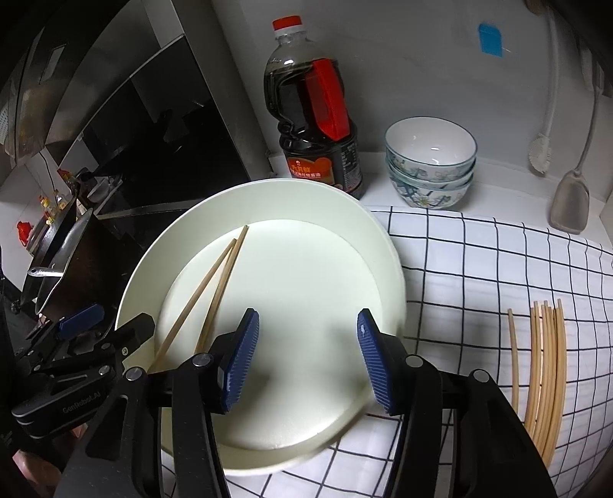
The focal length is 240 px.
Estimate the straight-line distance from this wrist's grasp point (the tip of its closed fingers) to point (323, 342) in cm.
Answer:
7.8

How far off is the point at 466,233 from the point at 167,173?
19.83 inches

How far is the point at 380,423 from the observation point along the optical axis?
16.1 centimetres

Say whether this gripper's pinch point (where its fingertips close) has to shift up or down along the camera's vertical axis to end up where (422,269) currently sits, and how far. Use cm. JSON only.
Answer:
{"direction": "up", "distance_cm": 2.7}

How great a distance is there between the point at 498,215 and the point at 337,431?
337mm

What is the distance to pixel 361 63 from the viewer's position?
0.734ft

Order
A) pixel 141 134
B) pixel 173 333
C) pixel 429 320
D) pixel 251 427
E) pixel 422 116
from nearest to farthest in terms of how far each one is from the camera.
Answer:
pixel 251 427 → pixel 429 320 → pixel 173 333 → pixel 422 116 → pixel 141 134

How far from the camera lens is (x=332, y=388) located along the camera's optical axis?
17.2cm

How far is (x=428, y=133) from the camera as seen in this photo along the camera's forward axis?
0.790 ft

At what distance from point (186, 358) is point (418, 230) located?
29.7 cm

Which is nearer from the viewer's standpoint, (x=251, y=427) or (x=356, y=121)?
(x=251, y=427)

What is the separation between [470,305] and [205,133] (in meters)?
0.406

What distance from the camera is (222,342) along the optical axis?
0.088 metres

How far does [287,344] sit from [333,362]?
4.5 cm

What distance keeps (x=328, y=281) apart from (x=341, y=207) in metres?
0.074

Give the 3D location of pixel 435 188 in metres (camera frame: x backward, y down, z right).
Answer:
(-0.226, -0.082, 0.142)

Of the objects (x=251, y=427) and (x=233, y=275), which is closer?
(x=251, y=427)

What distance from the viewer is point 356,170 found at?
29.0cm

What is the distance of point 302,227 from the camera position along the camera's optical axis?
276 millimetres

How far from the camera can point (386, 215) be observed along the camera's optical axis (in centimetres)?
27.6

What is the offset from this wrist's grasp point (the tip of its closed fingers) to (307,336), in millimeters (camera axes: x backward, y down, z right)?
(-75, 31, -2)

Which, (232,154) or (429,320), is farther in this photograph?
(232,154)

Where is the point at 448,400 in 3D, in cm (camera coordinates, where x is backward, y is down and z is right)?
(-6.0, 4.8, 4.9)

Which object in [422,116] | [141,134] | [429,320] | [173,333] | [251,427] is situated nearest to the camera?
[251,427]

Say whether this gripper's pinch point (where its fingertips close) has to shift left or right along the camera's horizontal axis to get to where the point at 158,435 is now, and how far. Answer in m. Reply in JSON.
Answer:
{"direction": "left", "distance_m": 0.050}

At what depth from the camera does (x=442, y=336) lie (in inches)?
7.54

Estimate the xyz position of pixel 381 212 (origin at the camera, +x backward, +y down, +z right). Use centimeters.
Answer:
(-28.2, -6.2, 9.3)
